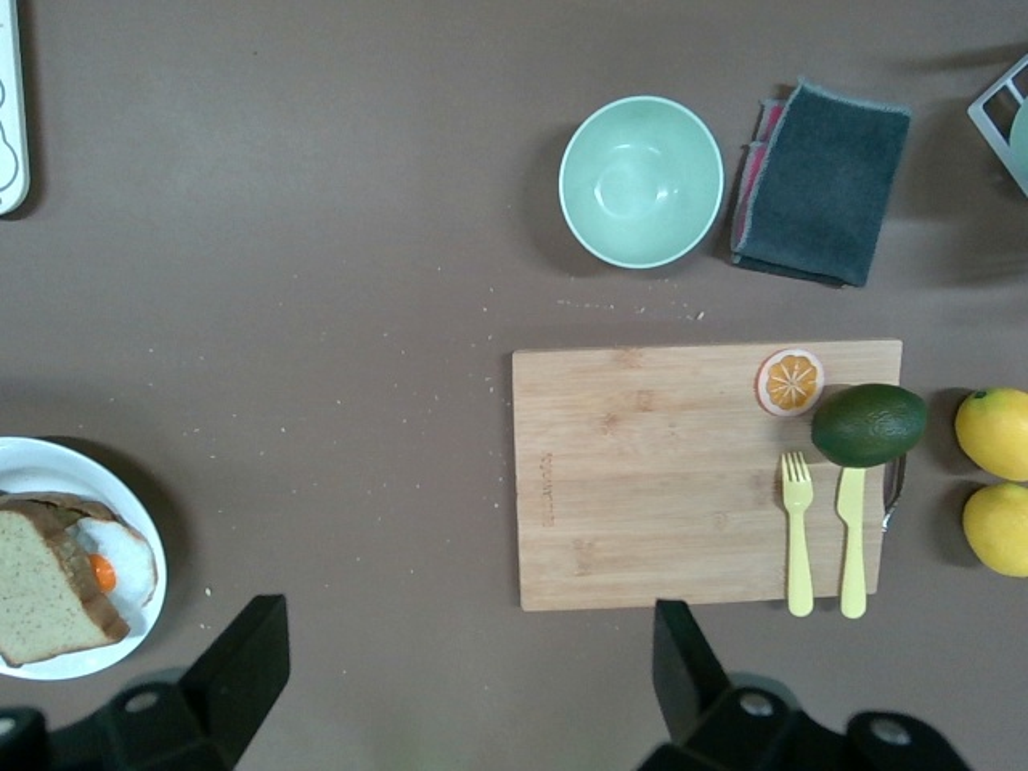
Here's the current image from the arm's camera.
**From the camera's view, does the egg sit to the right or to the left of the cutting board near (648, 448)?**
left

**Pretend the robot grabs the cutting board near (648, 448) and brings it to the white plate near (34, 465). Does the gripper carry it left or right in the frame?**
left

